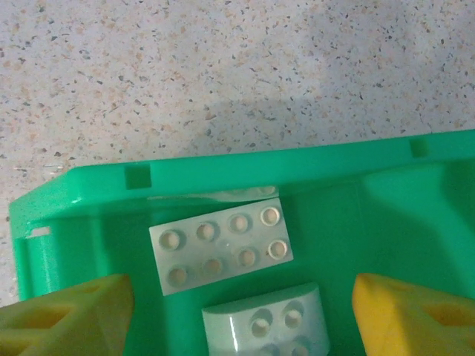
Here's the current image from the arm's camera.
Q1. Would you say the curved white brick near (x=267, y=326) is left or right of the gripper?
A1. The curved white brick near (x=267, y=326)? right.

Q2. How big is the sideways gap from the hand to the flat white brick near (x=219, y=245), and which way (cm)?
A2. Roughly 1.1 centimetres to the left.

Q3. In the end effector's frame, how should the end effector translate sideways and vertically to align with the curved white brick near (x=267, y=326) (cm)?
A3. It's 1.2 centimetres to the right and 4.7 centimetres down.

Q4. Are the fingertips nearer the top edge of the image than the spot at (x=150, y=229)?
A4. No.

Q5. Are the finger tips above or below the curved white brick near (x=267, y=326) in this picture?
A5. In the picture, the finger tips are above the curved white brick near (x=267, y=326).

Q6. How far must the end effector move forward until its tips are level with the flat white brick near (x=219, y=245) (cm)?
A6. Something like 4.0 centimetres.

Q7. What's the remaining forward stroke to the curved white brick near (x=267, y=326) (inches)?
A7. About 0.9 inches, forward only.

